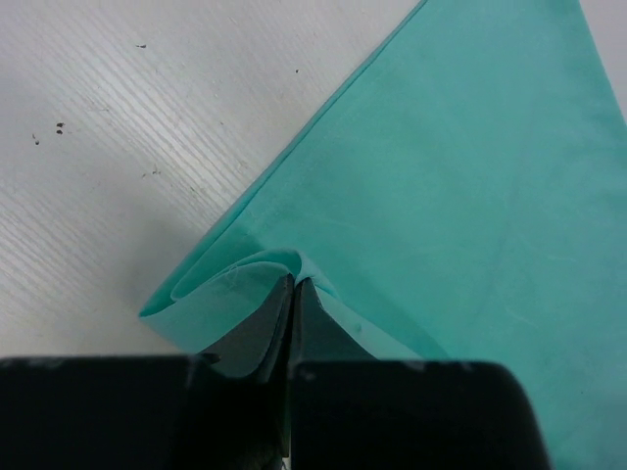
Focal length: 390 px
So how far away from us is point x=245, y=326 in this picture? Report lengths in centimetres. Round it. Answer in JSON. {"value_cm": 9}
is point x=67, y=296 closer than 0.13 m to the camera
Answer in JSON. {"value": false}
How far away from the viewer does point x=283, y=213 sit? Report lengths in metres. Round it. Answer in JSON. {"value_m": 0.21}
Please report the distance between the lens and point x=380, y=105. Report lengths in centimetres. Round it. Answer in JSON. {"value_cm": 22}
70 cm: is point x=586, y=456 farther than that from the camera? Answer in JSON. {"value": false}
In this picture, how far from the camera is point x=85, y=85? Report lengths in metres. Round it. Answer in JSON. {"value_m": 0.17}
